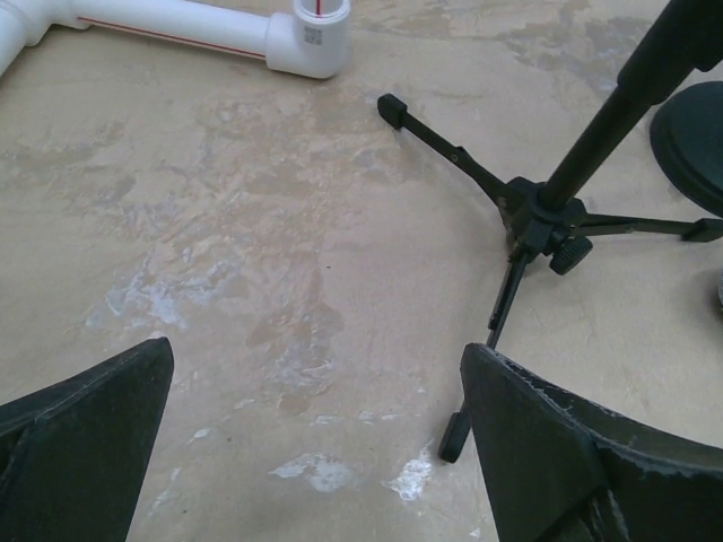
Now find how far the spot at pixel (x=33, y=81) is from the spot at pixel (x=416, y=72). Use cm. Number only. 24.9
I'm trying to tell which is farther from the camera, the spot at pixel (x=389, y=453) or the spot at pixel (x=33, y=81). spot at pixel (x=33, y=81)
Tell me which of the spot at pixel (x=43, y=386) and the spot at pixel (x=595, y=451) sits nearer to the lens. spot at pixel (x=595, y=451)
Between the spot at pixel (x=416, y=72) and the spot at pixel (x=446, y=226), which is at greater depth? spot at pixel (x=416, y=72)
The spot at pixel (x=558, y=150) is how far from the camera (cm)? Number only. 31.5
